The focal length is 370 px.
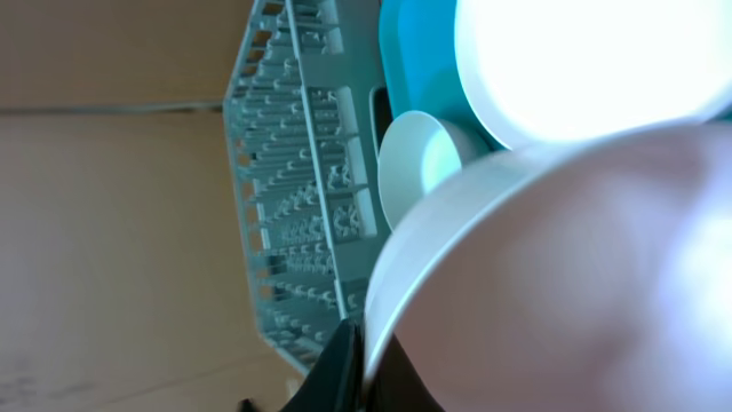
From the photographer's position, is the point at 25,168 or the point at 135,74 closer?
the point at 135,74

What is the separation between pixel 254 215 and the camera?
2.559ft

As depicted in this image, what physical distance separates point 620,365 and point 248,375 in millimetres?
939

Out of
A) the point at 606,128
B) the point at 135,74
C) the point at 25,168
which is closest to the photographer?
the point at 606,128

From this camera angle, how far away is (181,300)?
2.857 ft

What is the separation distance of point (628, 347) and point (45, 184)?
1.020 meters

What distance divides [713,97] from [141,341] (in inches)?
39.05

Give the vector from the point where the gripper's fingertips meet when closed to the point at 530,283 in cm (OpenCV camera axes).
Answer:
(5.8, -0.8, 3.2)

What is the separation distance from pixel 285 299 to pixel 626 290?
676 millimetres

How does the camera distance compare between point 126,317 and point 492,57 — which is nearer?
point 492,57

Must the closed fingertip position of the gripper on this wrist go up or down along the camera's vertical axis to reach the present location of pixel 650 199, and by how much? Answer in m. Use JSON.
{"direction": "up", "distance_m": 0.036}

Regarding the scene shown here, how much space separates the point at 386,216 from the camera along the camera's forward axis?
35.4cm

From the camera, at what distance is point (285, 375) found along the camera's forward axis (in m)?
0.946

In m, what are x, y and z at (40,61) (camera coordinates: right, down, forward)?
(-0.500, -0.222, 0.572)

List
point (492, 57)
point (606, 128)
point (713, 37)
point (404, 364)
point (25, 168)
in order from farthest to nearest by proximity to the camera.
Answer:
point (25, 168) → point (492, 57) → point (606, 128) → point (713, 37) → point (404, 364)

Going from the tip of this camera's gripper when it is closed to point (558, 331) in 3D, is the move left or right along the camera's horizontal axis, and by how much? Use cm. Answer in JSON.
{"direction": "right", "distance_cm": 7.0}

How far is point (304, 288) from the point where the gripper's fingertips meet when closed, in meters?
0.573

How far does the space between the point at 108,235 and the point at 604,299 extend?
95.7cm

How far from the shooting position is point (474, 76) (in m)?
0.279

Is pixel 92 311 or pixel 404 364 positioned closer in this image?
pixel 404 364

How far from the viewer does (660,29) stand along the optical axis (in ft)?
0.599

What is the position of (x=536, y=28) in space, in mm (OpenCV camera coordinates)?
(114, -115, 241)

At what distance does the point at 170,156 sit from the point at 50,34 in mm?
415

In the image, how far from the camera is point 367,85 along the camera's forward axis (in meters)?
0.384

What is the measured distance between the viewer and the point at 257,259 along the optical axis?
0.764 m

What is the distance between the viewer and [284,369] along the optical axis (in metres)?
0.947

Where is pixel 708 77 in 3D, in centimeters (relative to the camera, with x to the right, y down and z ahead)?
(15.8, -5.8, 16.8)
